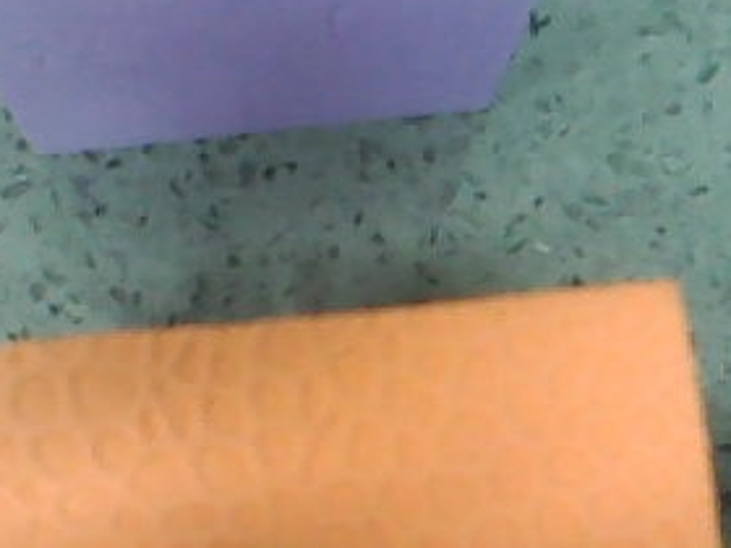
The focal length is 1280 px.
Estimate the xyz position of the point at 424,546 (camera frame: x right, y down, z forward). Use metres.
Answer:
(0.004, 0.020, 0.093)

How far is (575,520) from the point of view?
94 mm

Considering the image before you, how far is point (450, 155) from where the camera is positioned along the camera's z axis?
0.546 feet

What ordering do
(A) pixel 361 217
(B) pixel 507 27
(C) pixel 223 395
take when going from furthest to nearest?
1. (A) pixel 361 217
2. (B) pixel 507 27
3. (C) pixel 223 395

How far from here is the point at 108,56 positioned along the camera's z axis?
0.450 ft

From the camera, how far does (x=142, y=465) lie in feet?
0.310

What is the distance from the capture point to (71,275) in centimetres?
16.0

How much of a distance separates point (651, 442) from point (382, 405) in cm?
2.0

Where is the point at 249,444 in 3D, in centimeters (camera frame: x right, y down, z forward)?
(-0.9, 1.3, 9.5)

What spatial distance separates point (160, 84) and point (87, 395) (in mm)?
59

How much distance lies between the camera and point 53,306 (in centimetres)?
15.9

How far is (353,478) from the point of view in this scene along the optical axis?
0.095 meters

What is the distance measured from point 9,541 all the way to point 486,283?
8.3 centimetres

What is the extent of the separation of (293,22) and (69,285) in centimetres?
4.8

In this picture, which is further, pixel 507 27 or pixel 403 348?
pixel 507 27

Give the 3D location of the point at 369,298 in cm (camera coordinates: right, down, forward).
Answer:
(0.0, 0.3, 16.1)

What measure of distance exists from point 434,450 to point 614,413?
0.014m

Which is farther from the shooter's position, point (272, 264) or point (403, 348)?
point (272, 264)

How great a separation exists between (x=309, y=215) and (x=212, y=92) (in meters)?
0.022

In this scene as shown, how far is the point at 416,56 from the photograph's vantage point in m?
0.148

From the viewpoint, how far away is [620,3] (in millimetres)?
173

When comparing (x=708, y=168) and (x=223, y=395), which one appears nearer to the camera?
(x=223, y=395)

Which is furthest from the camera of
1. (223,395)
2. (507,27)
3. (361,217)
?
(361,217)
